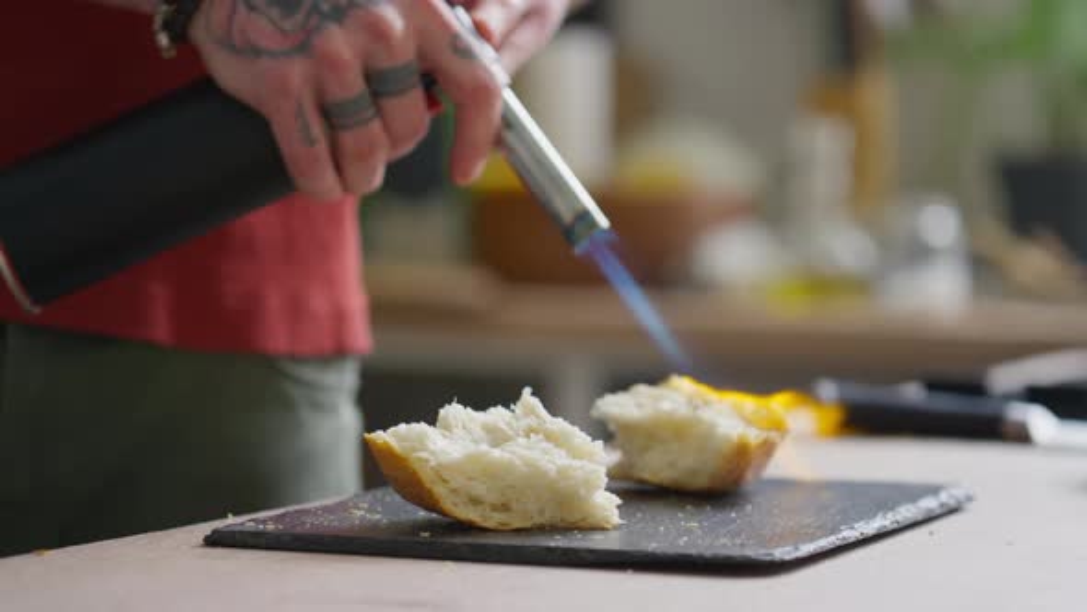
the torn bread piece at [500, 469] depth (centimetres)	98.6
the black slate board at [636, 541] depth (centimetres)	94.7
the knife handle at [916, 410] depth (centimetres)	139.9
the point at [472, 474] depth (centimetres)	98.6
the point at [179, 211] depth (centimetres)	107.9
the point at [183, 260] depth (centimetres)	125.5
